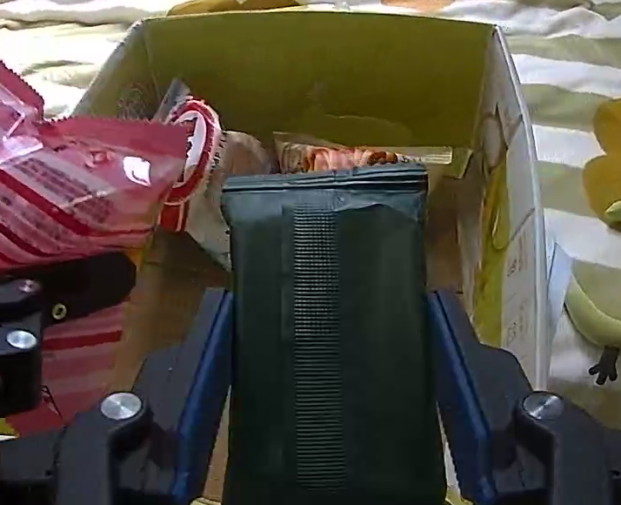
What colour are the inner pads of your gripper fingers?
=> Blue
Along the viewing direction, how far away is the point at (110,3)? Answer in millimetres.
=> 839
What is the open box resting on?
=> A patterned, striped cloth
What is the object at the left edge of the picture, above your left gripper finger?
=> A shiny pink and red packet
